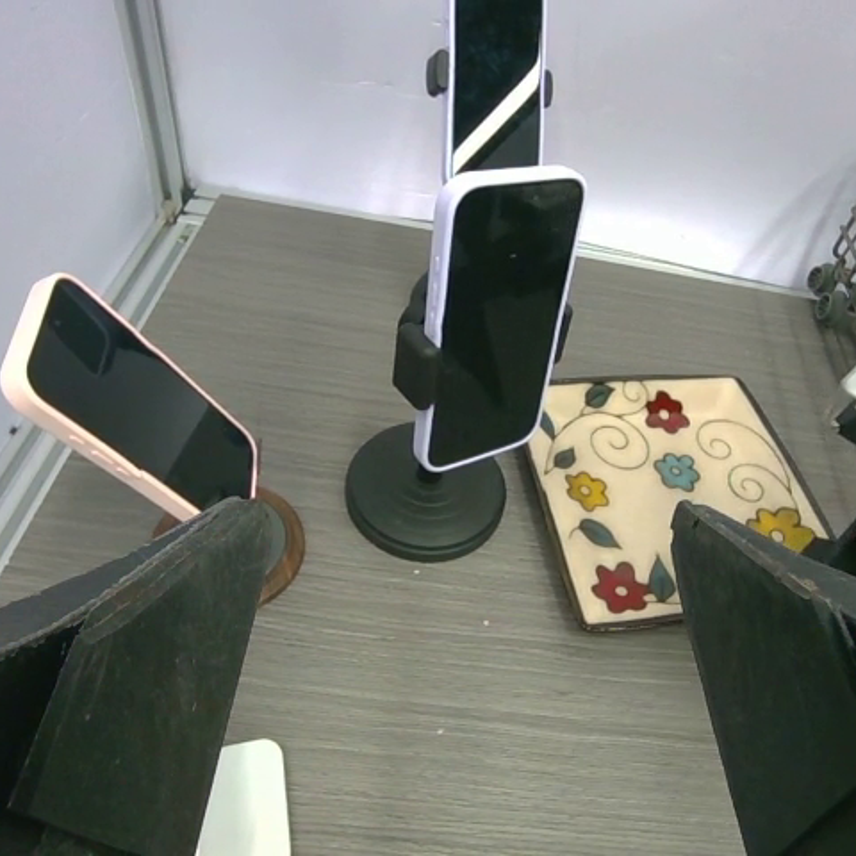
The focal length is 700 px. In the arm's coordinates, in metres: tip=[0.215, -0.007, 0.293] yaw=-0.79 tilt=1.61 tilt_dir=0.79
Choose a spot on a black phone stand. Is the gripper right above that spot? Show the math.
Black phone stand: pixel (421, 516)
Where the gripper would land: (388, 830)
Gap right in the image ~ 0.006 m
Gap up in the image ~ 0.182 m
Image right, in the arm's axes = (cos(yaw), sin(yaw)) = (cos(-0.79), sin(-0.79)) = (0.704, -0.710)
Image up, in the arm's axes = (-sin(yaw), cos(yaw)) = (0.710, 0.704)
Move = gap right * image right + gap up * image up = 0.006 * (0.704, -0.710) + 0.182 * (0.710, 0.704) = (0.133, 0.124) m
New position = tip + move = (0.215, -0.007) + (0.133, 0.124) = (0.348, 0.117) m
Length of the move = sqrt(0.133**2 + 0.124**2) = 0.182 m
Lined up (within 0.02 m)? 0.182 >= 0.02, so no
